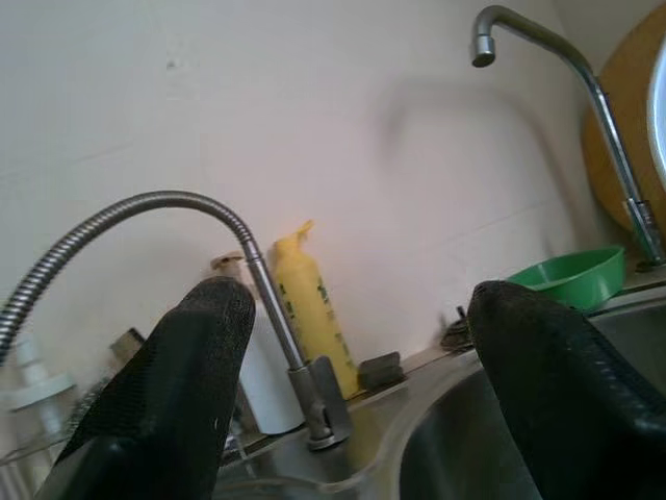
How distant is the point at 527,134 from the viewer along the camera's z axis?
0.61 metres

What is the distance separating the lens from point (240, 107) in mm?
521

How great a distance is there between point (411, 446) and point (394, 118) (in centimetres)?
40.4

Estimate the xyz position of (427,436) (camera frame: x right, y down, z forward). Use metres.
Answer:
(0.077, 0.159, 0.362)

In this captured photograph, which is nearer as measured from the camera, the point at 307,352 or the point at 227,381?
the point at 227,381

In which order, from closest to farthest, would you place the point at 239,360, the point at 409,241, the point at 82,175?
the point at 239,360
the point at 82,175
the point at 409,241

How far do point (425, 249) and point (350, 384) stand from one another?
0.20 meters

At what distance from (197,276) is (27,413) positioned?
0.20m

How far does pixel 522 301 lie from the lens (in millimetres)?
83

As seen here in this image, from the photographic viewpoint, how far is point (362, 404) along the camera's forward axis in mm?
449

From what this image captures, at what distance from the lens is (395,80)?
57.8 cm

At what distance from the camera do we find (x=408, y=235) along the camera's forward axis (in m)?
0.55

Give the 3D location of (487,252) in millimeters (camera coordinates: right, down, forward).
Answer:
(204, 4, 576)

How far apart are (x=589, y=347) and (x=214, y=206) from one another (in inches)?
13.58

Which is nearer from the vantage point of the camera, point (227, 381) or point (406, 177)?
point (227, 381)

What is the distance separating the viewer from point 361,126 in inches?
21.93

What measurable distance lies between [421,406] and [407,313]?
0.512 ft

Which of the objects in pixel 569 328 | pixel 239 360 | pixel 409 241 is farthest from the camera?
pixel 409 241

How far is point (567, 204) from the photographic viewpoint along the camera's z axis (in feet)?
2.00

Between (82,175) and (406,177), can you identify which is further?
(406,177)

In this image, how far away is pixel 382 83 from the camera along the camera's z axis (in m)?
0.57

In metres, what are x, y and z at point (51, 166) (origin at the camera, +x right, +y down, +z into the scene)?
(-0.314, -0.092, 0.466)

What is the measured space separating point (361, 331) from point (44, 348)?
0.34 metres
